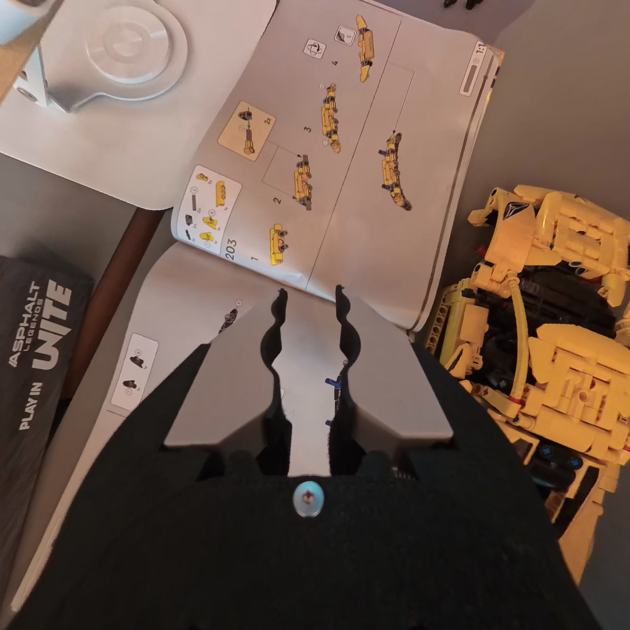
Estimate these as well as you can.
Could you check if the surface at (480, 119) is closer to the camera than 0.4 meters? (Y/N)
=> Y
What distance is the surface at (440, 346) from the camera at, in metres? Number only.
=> 0.208
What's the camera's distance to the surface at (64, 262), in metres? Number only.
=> 0.196
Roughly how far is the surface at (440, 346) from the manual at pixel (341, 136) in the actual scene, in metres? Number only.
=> 0.184
